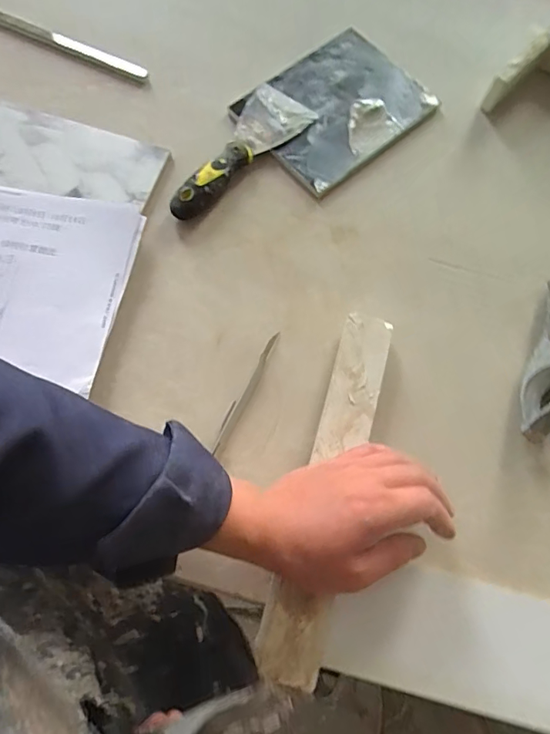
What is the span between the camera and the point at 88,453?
277 mm

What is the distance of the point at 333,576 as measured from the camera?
318mm

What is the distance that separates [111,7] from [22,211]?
1.576 feet

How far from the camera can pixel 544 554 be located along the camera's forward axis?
406 mm

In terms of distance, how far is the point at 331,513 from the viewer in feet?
1.053

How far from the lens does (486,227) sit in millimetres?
496

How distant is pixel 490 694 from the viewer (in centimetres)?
36.1

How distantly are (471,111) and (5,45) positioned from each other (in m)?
0.567

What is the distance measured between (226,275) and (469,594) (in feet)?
1.170

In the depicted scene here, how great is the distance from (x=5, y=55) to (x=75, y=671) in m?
0.688

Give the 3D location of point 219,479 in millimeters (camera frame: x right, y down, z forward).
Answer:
(-38, 76, 324)

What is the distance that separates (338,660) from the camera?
1.191 ft

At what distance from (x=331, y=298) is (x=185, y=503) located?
25.5 centimetres

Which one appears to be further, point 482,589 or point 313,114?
point 313,114

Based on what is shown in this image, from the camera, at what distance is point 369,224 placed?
49.0cm

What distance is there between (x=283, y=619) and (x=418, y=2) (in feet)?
2.258

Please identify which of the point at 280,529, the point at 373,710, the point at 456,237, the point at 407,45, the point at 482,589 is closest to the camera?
the point at 280,529

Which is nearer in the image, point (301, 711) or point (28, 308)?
point (28, 308)

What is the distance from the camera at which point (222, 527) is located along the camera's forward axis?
0.320 m

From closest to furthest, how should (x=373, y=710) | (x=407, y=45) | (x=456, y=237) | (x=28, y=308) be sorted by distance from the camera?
(x=28, y=308) < (x=456, y=237) < (x=407, y=45) < (x=373, y=710)

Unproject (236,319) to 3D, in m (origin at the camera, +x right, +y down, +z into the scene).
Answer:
(-0.038, -0.046, 0.463)

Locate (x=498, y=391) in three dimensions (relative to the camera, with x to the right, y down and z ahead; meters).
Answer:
(0.211, 0.023, 0.451)

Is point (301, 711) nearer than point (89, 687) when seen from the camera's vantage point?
No
